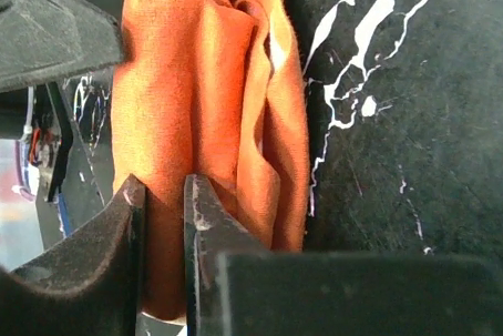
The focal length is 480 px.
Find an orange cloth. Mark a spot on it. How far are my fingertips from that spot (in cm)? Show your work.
Where the fingertips would meet: at (168, 184), depth ≈ 14.9 cm
Orange cloth: at (207, 104), depth ≈ 14.1 cm
Forward = object depth - fingertip depth = 14.1 - 14.9 = -0.8 cm
Right of the fingertips ≈ 1.2 cm
Down from the fingertips ≈ -2.4 cm
Straight-line distance = √(forward² + right² + down²) = √((-0.8)² + 1.2² + (-2.4)²) = 2.8 cm
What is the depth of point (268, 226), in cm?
12.7
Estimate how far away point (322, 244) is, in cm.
12.4
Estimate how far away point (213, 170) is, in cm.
14.2
